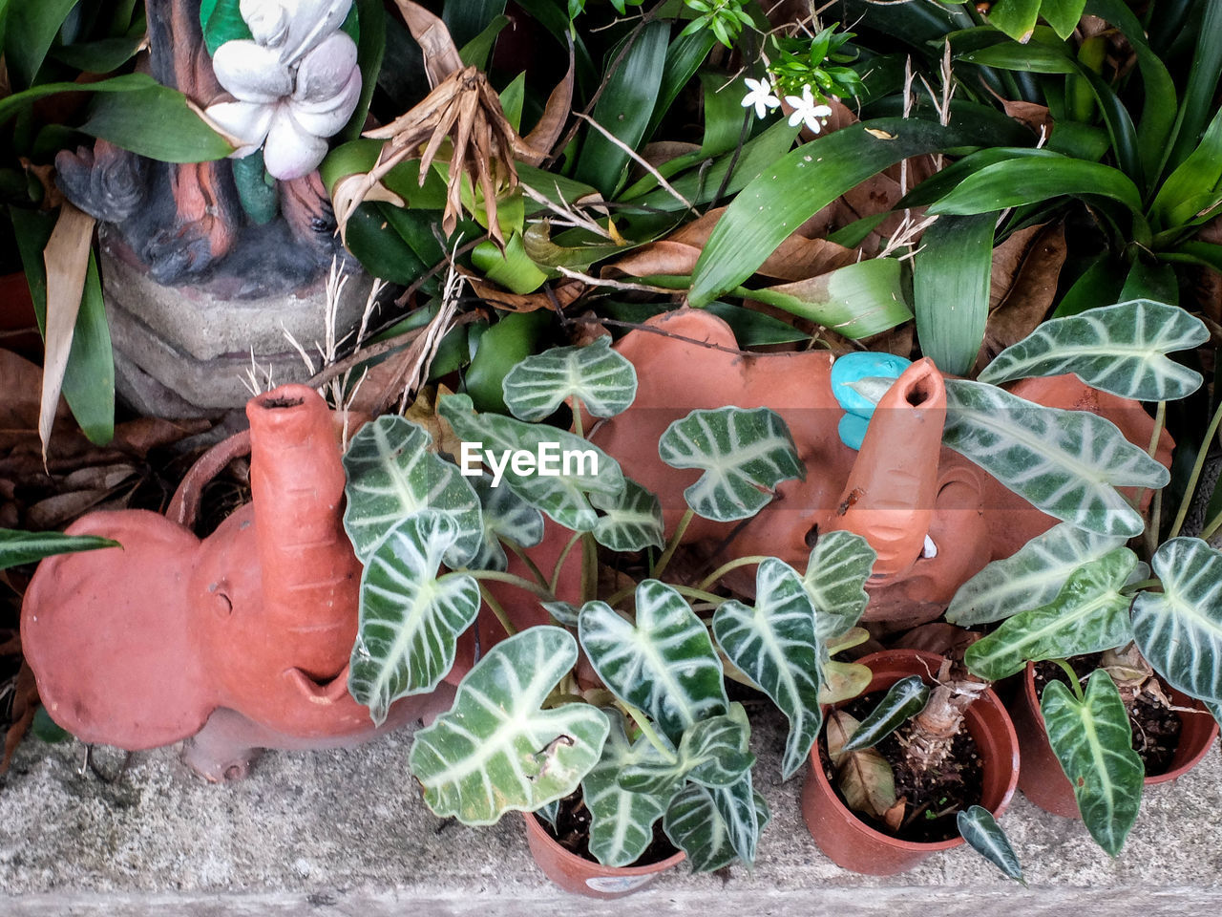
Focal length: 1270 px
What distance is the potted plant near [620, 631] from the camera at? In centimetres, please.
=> The potted plant near [620, 631] sits about 61.5 centimetres away.
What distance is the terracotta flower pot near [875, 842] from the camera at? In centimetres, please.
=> The terracotta flower pot near [875, 842] sits about 69.9 centimetres away.
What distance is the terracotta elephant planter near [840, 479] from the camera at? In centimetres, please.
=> The terracotta elephant planter near [840, 479] sits about 71.2 centimetres away.
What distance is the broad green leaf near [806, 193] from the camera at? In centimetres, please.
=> The broad green leaf near [806, 193] sits about 73.8 centimetres away.
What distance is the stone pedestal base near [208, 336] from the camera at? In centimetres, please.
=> The stone pedestal base near [208, 336] sits about 76.9 centimetres away.
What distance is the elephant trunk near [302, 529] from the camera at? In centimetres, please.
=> The elephant trunk near [302, 529] sits about 61.8 centimetres away.
